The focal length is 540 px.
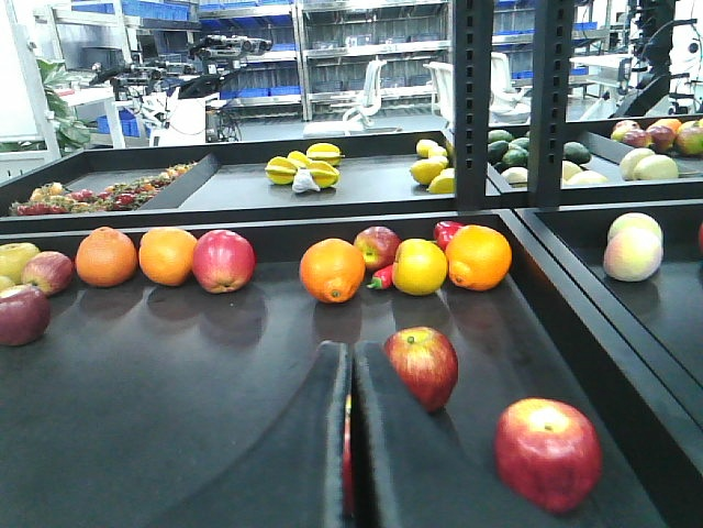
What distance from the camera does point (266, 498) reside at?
0.207 feet

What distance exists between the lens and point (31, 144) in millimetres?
1663

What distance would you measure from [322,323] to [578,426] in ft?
1.264

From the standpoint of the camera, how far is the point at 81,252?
87.2cm

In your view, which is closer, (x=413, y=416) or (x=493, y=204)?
(x=413, y=416)

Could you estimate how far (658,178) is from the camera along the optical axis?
1115 millimetres

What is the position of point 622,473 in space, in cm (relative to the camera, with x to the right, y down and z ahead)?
(22.7, 18.7, 45.5)

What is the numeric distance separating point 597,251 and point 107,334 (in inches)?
29.89

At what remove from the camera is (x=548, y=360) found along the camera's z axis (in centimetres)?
61.7

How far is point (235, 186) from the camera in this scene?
1468 millimetres

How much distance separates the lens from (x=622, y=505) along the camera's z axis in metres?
0.425

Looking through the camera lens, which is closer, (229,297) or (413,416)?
(413,416)

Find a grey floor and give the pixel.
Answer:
[276, 129]

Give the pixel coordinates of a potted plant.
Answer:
[60,110]

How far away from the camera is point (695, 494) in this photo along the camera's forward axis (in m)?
0.370

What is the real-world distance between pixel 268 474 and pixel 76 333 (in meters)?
0.779

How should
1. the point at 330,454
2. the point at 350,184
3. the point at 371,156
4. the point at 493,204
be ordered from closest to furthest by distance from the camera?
the point at 330,454
the point at 493,204
the point at 350,184
the point at 371,156

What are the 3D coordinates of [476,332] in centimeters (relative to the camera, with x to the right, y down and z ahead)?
(16.1, 10.7, 68.8)

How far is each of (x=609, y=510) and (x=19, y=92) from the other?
171.9 cm
